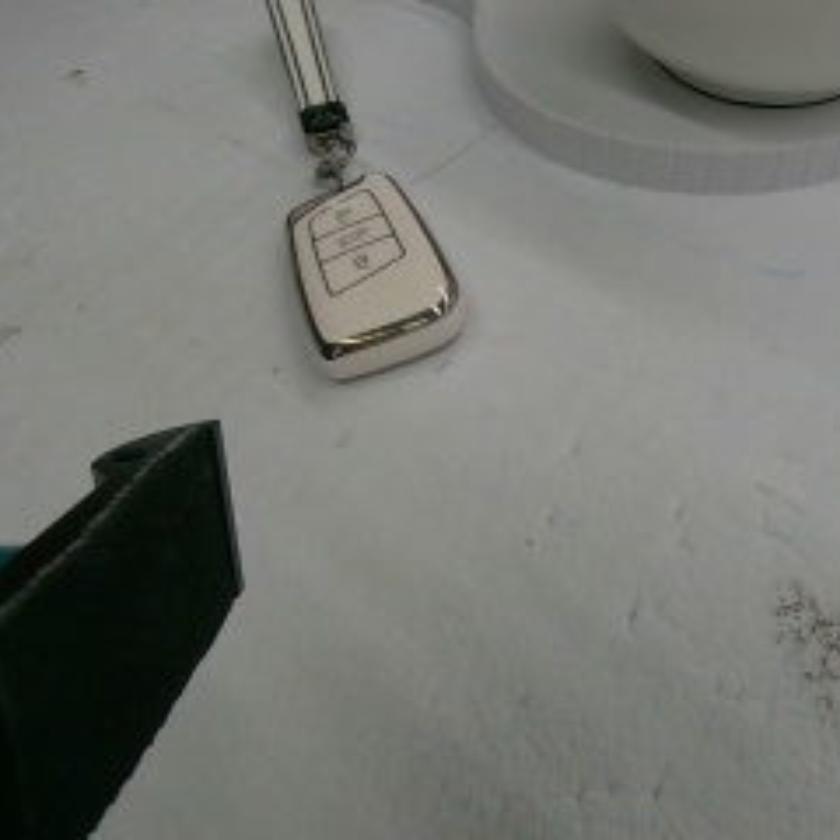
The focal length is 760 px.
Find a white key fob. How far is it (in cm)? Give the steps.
Location: (379, 288)
Endpoints: (304, 295), (440, 250)
Apparent span = sqrt((440 - 304)^2 + (295 - 250)^2) = 143 px
Physical span: about 3.7 cm
Depth = focal length * physical span / apparent span = 760 * 3.7 / 143 = 19.7 cm
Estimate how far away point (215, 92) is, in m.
0.285
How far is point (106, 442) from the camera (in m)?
0.188
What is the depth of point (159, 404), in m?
0.195
